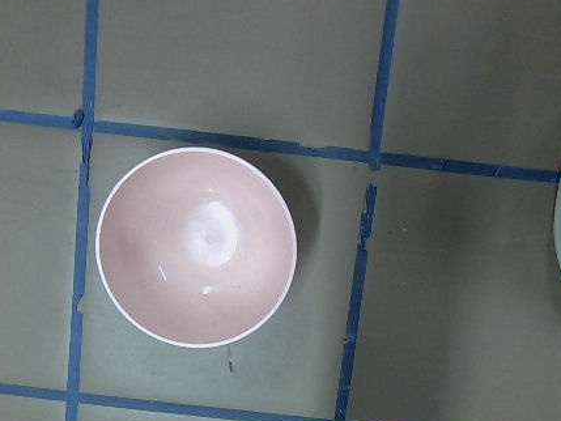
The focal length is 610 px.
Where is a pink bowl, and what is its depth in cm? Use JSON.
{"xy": [196, 239], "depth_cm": 50.3}
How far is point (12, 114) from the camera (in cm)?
49.4
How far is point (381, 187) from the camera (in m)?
0.502
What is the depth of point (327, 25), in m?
0.480
